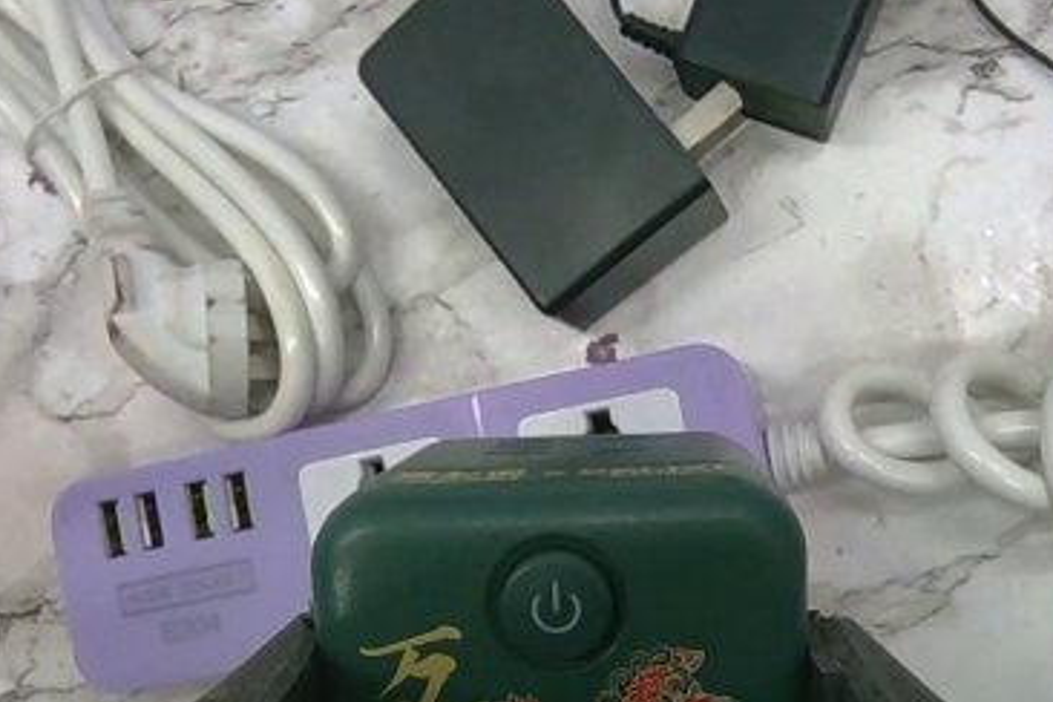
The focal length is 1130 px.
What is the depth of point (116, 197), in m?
0.250
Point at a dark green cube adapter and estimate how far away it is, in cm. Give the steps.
Pixel: (562, 697)
Opposite edges: (326, 699), (806, 683)
Size in pixels = sqrt((806 - 326)**2 + (699 - 683)**2) = 480 px
Real size ~ 5.3 cm
Distance = focal length * real size / size in pixels = 1130 * 5.3 / 480 = 12.5 cm
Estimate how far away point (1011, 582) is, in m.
0.246
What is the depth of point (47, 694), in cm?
28.6
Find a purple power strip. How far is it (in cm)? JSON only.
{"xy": [202, 539], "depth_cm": 24.6}
